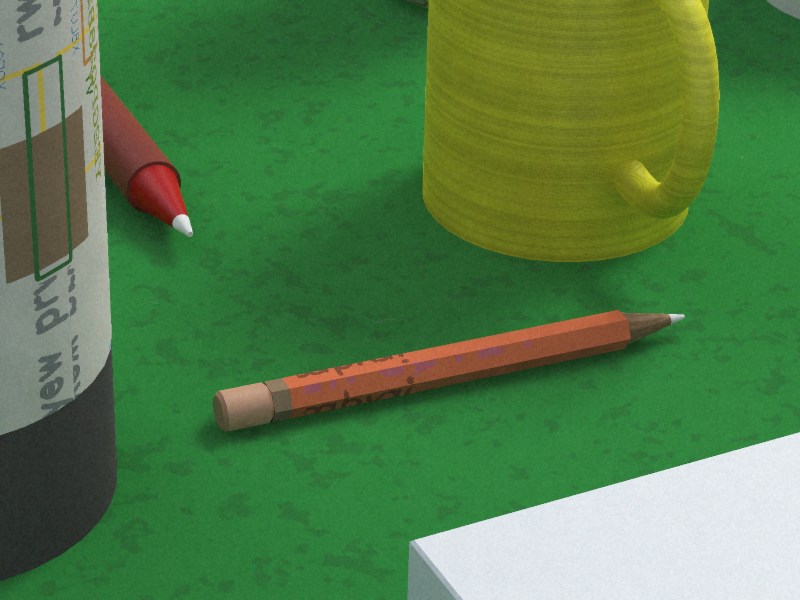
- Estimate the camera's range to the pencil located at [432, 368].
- Close to 627 millimeters.
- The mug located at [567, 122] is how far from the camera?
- That's 668 millimeters.
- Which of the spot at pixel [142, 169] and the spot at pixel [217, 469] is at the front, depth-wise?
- Pretty sure it's the spot at pixel [217, 469].
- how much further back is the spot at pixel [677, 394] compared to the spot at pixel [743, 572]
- Just about 112 millimeters.
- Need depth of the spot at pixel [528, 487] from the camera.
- About 596 millimeters.
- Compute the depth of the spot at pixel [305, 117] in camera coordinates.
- It's 764 millimeters away.
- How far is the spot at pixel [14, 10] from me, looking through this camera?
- The camera is 493 millimeters from the spot at pixel [14, 10].
